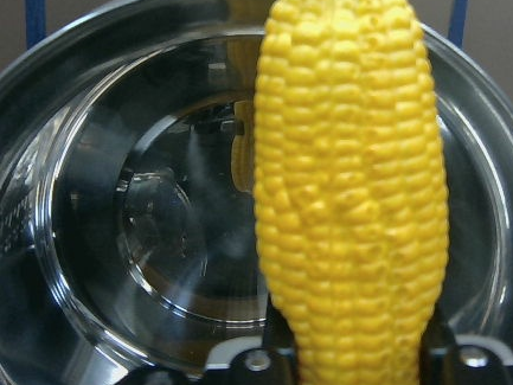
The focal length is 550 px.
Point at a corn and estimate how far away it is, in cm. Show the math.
Pixel: (350, 164)
Opposite edges: (255, 132), (438, 132)
Span in pixels = 438 − 255 = 183 px
Actual span ≈ 4.4 cm
Distance from the camera = focal length × actual span / span in pixels = 550 × 4.4 / 183 = 13.2 cm
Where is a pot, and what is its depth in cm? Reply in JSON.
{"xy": [102, 223], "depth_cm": 28.2}
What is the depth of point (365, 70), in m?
0.12
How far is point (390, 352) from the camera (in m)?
0.13
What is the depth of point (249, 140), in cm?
28.1
